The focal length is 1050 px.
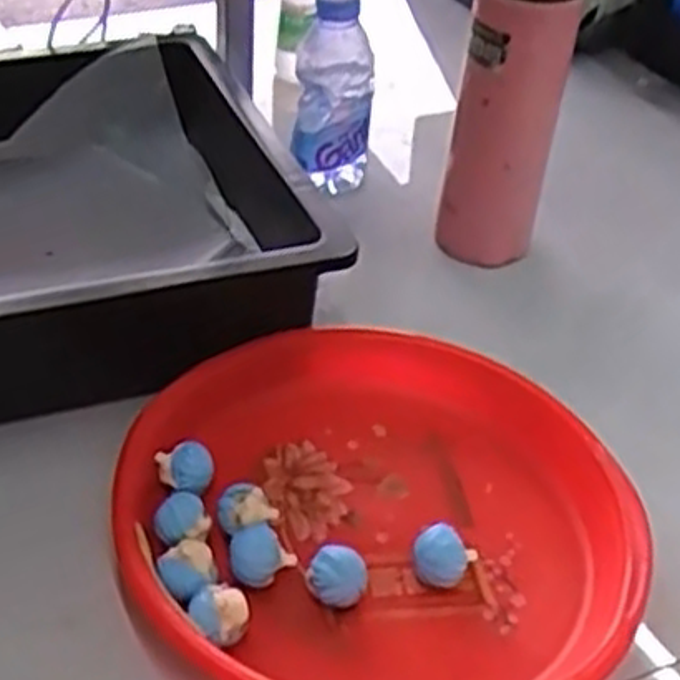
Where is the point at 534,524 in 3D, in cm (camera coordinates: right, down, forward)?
(9.9, 9.4, 55.1)

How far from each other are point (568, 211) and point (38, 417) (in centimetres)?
40.2

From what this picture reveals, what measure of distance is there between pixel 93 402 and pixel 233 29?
34.4cm

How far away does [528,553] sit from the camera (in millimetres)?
543

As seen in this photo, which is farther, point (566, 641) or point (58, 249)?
point (58, 249)

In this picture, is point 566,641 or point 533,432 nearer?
point 566,641

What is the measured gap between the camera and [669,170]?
0.819m

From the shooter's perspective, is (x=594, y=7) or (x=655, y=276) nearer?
(x=655, y=276)

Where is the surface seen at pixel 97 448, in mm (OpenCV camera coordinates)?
(-131, 59, 558)

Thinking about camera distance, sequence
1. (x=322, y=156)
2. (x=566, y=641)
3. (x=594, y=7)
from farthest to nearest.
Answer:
1. (x=594, y=7)
2. (x=322, y=156)
3. (x=566, y=641)

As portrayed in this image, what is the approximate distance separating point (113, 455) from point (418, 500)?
164mm

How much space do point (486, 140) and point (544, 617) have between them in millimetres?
306

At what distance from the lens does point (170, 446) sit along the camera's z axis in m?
0.554

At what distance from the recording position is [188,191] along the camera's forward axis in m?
0.736

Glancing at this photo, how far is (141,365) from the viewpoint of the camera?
0.583 metres

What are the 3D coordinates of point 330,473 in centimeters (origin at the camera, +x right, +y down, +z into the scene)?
(-0.5, 7.2, 57.2)

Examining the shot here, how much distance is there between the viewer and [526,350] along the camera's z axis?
706 millimetres

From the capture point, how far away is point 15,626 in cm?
49.2

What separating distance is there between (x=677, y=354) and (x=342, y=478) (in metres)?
0.261

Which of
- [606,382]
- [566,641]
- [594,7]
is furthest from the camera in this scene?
[594,7]

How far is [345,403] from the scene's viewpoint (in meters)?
0.599

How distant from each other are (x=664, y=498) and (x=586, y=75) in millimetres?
448

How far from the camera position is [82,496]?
535mm
